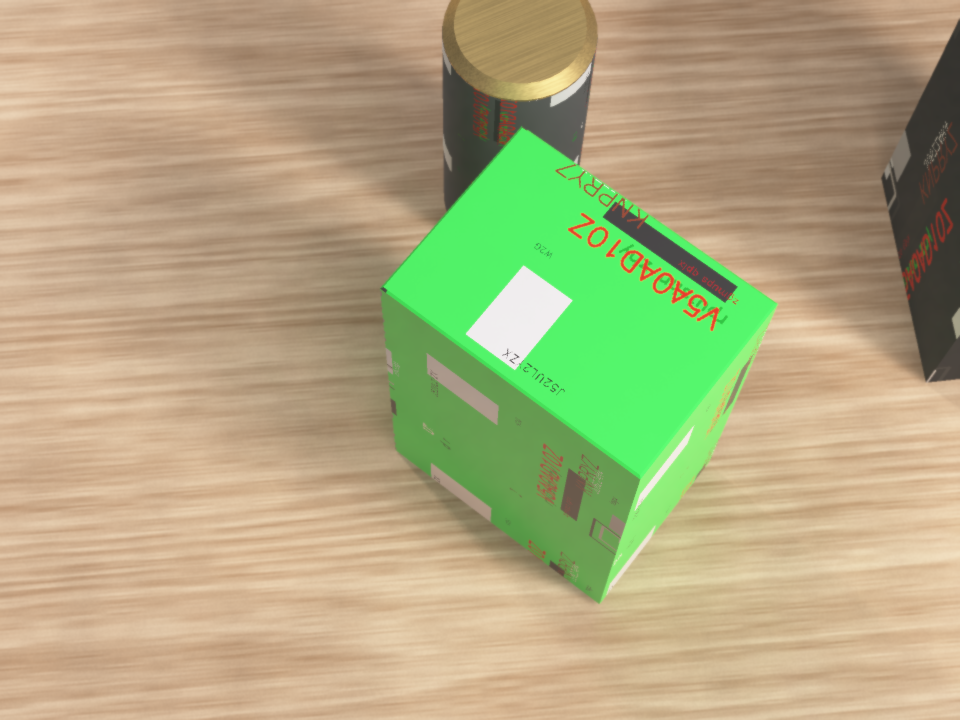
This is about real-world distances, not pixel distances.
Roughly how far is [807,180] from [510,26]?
184mm

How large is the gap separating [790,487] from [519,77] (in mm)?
200

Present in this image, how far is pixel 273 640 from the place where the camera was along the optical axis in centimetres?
67.0

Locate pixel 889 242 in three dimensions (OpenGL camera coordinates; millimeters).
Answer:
(166, 48, -732)

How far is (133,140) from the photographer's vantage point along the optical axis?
2.439ft

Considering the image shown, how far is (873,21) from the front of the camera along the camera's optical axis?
76.8 cm

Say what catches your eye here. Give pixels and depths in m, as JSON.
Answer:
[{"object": "can", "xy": [513, 80], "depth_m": 0.603}]

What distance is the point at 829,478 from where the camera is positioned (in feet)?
2.28

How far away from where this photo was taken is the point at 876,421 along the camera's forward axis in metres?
0.70

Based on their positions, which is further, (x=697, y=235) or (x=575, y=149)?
(x=697, y=235)

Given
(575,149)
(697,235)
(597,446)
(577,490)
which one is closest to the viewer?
(597,446)

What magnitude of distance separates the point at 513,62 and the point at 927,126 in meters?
0.17

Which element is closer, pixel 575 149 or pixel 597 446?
pixel 597 446

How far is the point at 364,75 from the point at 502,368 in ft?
0.83

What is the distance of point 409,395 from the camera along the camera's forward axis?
0.62 m

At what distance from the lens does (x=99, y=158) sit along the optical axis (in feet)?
2.43

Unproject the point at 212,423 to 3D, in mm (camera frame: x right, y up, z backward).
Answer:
(-104, -25, -700)

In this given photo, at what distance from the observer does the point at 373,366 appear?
2.327 ft
